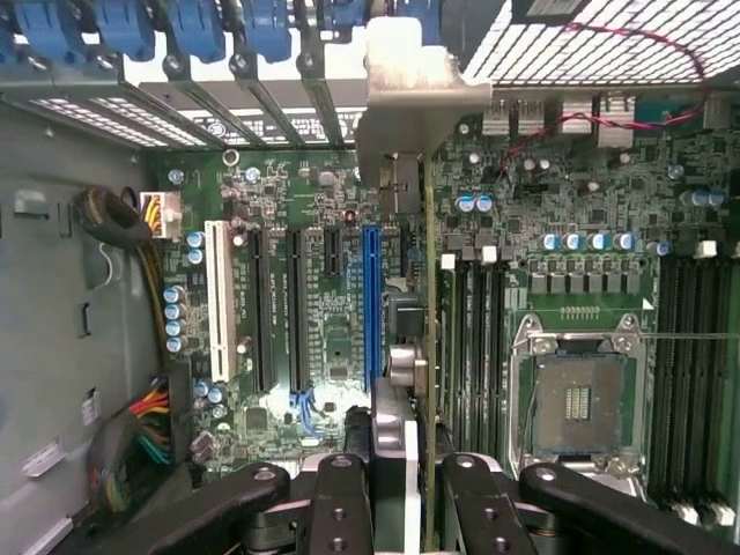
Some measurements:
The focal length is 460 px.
Straight-line distance, the motherboard @ (337, 335) to point (729, 433)?
[A] 662 millimeters
[B] 229 millimeters
[C] 135 millimeters
[D] 390 millimeters
[B]
in the picture how much farther away point (291, 175) is than point (466, 497)
[A] 73 millimeters
[B] 157 millimeters
[B]
From the camera, how far is the motherboard @ (337, 335)?
[A] 133 millimeters
[B] 253 millimeters
[B]
Estimate the distance from the camera to point (589, 328).
[A] 253 millimeters
[B] 152 millimeters
[A]
Give me the range from the camera to point (241, 168).
[A] 816 millimeters
[B] 447 millimeters
[C] 245 millimeters
[C]
Find the distance between point (729, 433) and the camera.
[A] 256 millimeters
[B] 117 millimeters
[C] 173 millimeters
[D] 79 millimeters
[A]
Tell me which of point (660, 104) and point (409, 435) sits nearer to the lens.
[A] point (660, 104)
[B] point (409, 435)
[B]
